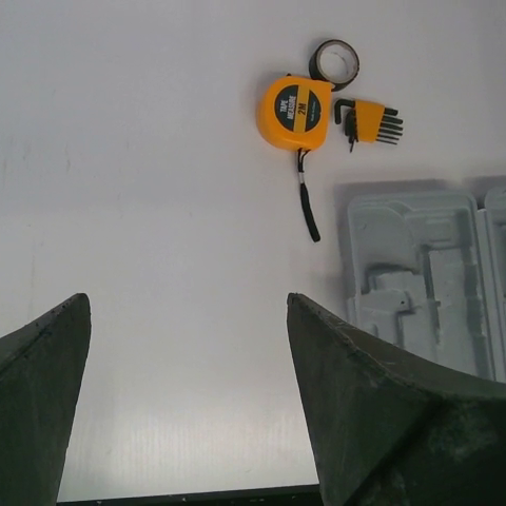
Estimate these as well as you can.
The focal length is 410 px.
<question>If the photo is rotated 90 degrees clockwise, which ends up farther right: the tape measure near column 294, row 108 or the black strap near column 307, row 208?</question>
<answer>the tape measure</answer>
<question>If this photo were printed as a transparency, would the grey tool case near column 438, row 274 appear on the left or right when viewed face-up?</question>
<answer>right</answer>
